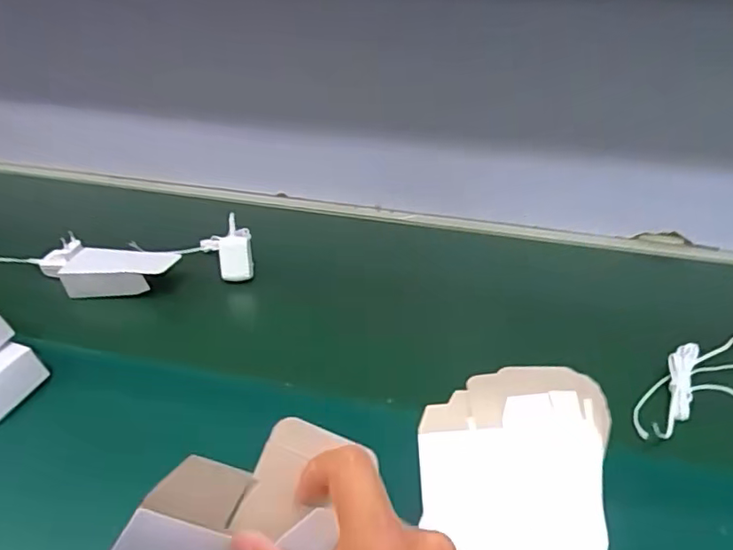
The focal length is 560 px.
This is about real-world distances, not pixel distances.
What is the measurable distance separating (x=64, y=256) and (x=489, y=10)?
682 millimetres

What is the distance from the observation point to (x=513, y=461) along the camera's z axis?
37.7cm

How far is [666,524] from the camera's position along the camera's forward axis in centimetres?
45.4

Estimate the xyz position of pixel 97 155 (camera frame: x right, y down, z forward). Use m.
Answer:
(-0.529, -0.236, 1.154)

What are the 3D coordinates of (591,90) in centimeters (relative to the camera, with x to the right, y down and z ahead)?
(36.4, -29.6, 87.5)

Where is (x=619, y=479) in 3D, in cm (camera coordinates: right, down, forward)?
(22.8, 18.4, 48.7)

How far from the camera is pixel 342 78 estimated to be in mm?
951

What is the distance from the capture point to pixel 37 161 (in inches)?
46.63

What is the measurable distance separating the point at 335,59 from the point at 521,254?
43.2 cm

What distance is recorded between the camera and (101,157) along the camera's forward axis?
1.150 m

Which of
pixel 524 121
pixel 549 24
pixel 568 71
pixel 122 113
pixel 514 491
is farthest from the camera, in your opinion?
pixel 122 113

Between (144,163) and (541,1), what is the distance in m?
0.780

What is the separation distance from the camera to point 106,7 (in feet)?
3.185

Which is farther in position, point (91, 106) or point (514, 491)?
point (91, 106)

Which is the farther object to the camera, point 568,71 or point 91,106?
point 91,106

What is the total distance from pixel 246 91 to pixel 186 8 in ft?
0.542

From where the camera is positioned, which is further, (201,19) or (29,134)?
(29,134)

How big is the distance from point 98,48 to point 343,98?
0.456 metres

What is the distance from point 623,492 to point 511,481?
17.9 cm

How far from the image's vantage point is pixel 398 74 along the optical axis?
0.921 meters

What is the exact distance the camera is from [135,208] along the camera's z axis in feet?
3.574

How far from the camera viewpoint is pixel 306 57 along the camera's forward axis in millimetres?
928

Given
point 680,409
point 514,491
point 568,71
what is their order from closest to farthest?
point 514,491
point 680,409
point 568,71
